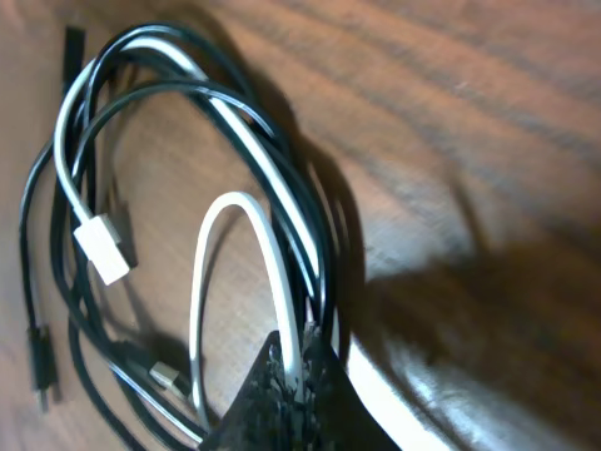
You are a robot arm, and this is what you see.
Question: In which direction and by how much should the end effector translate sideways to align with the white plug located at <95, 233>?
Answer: 76 mm to the left

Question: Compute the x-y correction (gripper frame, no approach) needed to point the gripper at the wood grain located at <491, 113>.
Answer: 44 mm to the right / 57 mm up

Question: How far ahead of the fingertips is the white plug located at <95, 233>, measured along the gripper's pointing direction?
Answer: Roughly 73 mm

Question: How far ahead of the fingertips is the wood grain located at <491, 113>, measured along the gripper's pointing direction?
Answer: Roughly 18 mm

